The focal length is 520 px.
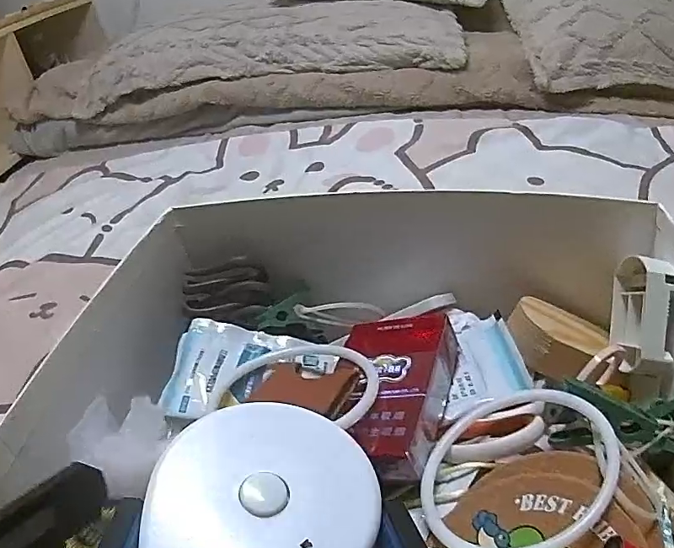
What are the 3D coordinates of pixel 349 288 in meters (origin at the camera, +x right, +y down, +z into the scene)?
(0.008, 0.009, 0.334)

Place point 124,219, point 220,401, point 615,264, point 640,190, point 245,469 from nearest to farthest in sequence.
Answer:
point 245,469, point 220,401, point 615,264, point 640,190, point 124,219

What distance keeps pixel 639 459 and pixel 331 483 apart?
16.2 cm

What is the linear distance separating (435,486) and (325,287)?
0.540ft

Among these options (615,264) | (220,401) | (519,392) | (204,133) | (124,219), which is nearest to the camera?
(519,392)

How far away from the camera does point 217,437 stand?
111 millimetres

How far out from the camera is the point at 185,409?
24.4 centimetres

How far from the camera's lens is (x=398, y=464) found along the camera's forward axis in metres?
0.201

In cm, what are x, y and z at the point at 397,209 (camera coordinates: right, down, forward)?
(3.5, -3.8, 30.2)

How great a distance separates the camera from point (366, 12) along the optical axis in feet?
2.679

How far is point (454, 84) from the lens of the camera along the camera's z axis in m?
0.744

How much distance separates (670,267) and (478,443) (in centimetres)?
14.7

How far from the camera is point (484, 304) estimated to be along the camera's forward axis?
1.044 feet

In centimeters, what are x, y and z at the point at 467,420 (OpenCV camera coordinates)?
(5.9, 6.2, 21.9)

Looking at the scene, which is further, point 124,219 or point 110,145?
point 110,145

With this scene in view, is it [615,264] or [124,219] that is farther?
[124,219]

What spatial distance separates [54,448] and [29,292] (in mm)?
373

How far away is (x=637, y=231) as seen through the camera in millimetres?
268

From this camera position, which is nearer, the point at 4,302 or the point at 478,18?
the point at 4,302

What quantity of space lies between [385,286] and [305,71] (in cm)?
57.0

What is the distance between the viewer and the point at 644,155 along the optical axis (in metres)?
0.561

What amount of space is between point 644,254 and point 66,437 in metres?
0.333

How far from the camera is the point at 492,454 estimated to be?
0.665 ft
